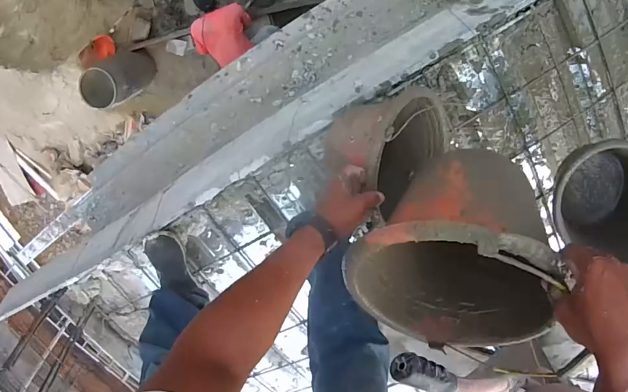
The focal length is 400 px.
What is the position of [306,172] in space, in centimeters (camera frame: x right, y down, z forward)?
(-1.9, -5.6, 96.7)

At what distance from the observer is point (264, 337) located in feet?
1.37

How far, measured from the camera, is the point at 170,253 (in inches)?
37.14

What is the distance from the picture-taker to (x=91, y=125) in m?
3.91

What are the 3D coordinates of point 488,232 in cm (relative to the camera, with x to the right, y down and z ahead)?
(16.7, 3.9, 36.2)

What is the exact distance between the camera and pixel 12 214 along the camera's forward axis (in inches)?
187.60

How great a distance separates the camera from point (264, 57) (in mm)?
1145

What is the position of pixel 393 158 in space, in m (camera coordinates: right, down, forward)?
(0.172, -0.080, 0.856)

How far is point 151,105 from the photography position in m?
4.01

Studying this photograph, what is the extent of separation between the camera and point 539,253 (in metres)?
0.36

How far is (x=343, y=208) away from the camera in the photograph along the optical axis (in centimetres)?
54.7

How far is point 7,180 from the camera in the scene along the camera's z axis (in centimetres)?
446.7
